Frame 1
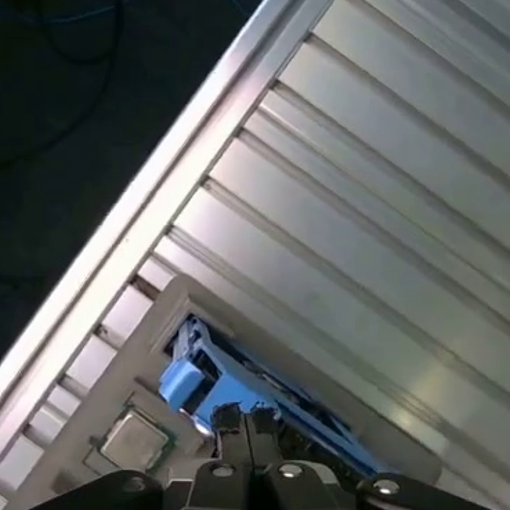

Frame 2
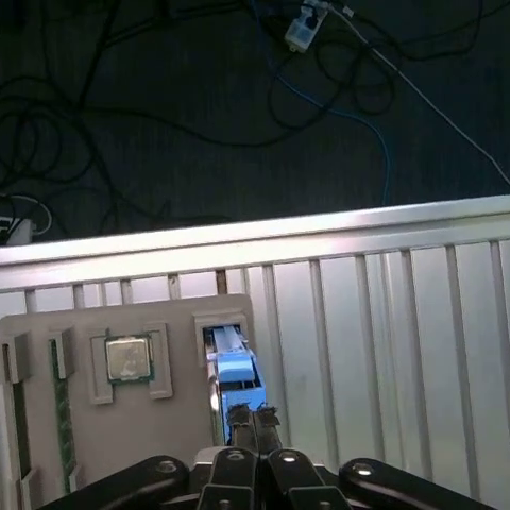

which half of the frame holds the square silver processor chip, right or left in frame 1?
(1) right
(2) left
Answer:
(2)
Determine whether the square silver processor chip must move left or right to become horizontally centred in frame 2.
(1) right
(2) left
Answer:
(1)
